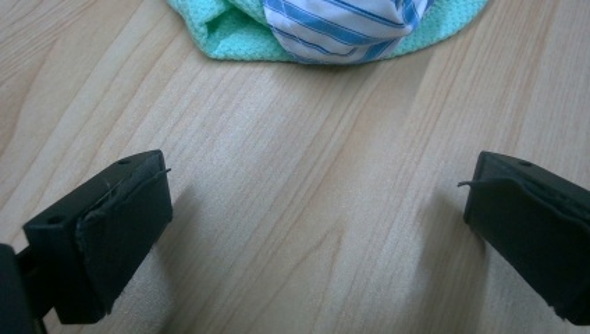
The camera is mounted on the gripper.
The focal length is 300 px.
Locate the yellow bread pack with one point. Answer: not in frame
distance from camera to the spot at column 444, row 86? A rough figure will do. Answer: approx. 12 centimetres
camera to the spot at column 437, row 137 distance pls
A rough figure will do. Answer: approx. 11 centimetres
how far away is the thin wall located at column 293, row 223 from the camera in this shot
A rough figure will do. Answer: not in the image
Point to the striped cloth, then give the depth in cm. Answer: column 341, row 27, 9 centimetres
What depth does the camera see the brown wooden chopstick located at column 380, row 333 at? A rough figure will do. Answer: not visible
